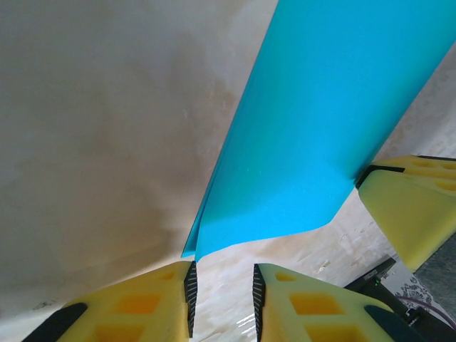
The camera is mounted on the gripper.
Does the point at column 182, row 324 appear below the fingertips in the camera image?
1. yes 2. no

1

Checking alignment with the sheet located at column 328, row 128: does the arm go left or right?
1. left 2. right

2

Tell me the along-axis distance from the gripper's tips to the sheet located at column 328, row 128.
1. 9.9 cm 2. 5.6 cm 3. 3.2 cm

3

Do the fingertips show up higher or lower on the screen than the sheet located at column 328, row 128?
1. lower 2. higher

1

